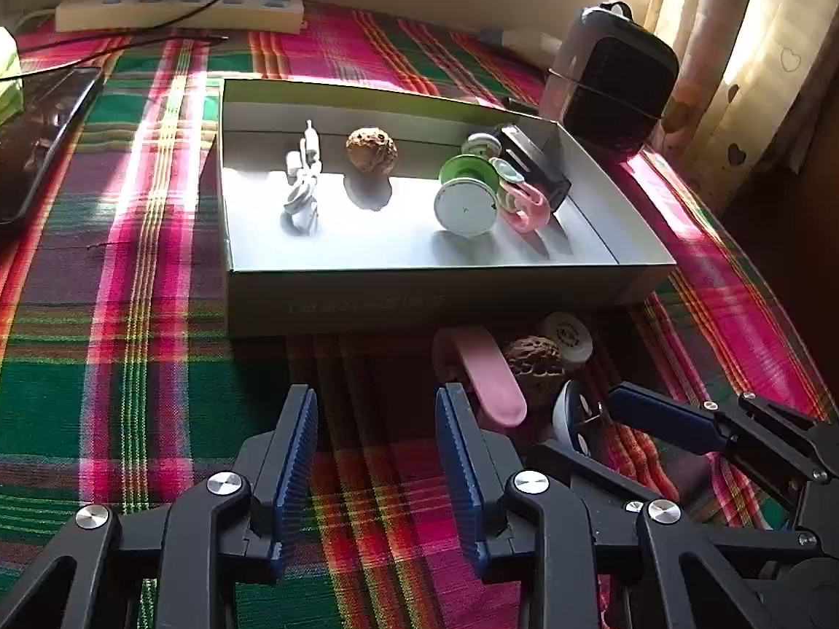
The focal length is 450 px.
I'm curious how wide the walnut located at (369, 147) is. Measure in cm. 2.8
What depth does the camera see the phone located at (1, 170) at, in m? 0.167
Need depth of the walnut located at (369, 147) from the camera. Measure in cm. 23.0
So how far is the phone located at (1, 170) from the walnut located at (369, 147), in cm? 20.1
